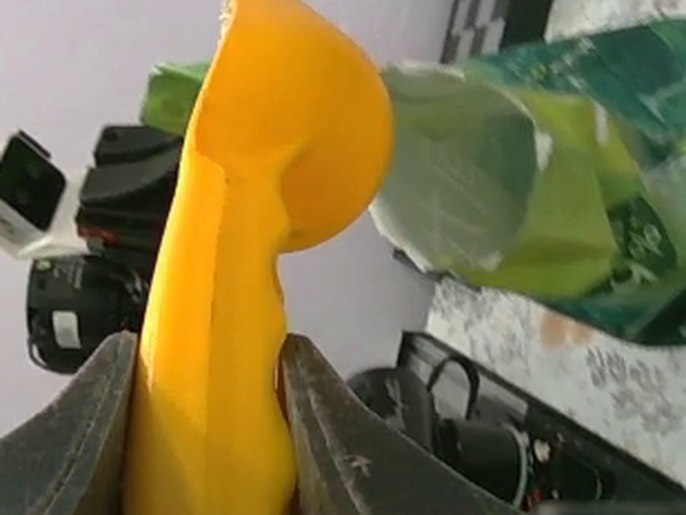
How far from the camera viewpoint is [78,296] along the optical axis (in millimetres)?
478

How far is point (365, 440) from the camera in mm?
99

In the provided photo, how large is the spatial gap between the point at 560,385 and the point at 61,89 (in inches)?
21.10

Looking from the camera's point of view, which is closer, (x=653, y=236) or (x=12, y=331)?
(x=653, y=236)

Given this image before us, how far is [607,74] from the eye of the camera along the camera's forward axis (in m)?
0.358

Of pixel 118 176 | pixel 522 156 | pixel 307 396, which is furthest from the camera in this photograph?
pixel 118 176

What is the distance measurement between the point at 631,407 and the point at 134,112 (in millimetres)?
540

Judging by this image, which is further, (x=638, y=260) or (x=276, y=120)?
(x=638, y=260)

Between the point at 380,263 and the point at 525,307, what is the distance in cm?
25.1

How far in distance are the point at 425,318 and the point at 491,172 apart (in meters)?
0.632

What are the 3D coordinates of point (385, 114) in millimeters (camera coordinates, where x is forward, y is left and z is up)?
(206, -9, 33)

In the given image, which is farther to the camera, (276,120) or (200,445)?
(276,120)

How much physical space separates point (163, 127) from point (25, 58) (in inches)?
18.83

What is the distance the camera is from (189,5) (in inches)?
33.49

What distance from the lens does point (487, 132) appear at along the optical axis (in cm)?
30.7

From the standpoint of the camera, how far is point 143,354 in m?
0.132

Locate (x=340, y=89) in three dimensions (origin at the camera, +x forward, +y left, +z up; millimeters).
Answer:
(197, 1, 38)

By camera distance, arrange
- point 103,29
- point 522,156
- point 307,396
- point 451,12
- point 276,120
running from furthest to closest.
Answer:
point 451,12
point 103,29
point 522,156
point 276,120
point 307,396

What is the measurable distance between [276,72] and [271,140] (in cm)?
1.8

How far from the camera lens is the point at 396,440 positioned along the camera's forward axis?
10.0 centimetres

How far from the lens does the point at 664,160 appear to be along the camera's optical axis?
321mm

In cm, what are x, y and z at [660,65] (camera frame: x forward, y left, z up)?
(34.4, -11.8, 7.2)

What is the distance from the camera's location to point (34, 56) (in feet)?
2.696
